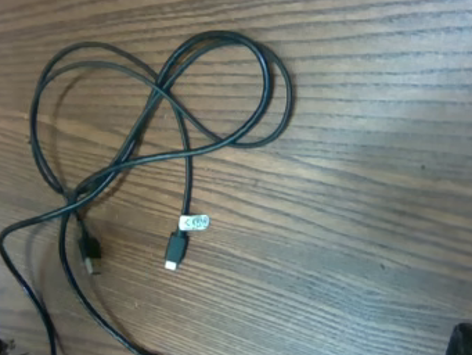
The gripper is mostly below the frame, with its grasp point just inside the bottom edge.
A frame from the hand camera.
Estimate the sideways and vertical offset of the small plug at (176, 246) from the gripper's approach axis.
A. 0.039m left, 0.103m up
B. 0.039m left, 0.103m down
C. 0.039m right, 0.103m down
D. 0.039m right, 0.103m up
B

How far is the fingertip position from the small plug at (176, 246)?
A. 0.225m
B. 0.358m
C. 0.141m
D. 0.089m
A

